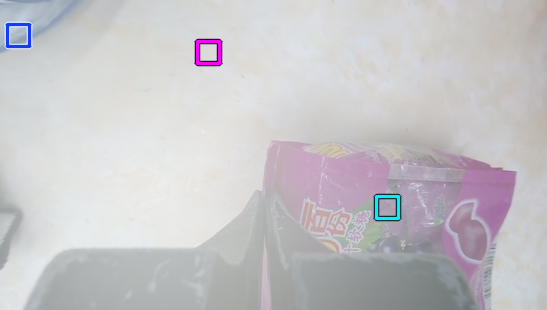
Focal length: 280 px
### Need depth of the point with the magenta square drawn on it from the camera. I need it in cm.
18.8

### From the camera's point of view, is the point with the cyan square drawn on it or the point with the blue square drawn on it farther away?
point with the blue square drawn on it

